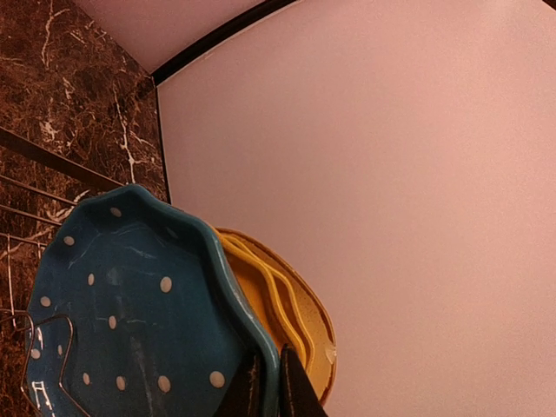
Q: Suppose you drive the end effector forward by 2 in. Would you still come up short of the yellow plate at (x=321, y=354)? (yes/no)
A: yes
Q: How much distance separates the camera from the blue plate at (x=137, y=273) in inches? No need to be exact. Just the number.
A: 5
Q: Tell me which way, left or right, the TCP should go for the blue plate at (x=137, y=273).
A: left
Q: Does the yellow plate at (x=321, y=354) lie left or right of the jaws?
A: right
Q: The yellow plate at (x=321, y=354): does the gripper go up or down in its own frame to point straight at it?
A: down
